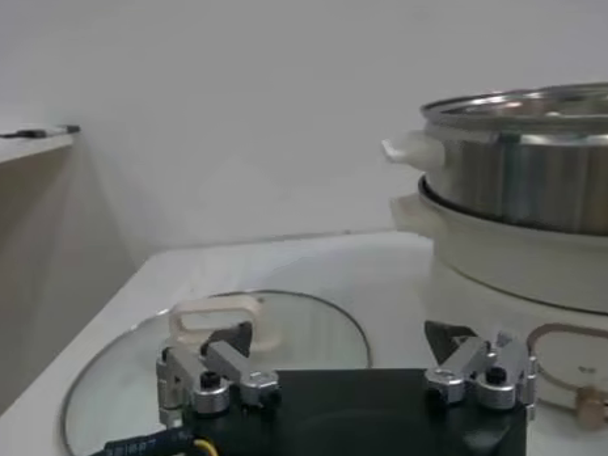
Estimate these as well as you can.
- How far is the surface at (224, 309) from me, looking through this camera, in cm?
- Maybe 39.0 cm.
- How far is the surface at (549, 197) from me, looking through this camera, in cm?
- Maybe 26.8 cm.
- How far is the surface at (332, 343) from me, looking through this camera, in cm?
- Maybe 43.1 cm.
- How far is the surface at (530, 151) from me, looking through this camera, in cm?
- Maybe 26.8 cm.
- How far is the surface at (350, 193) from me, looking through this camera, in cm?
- Maybe 70.1 cm.
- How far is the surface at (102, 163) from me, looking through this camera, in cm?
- Maybe 70.5 cm.
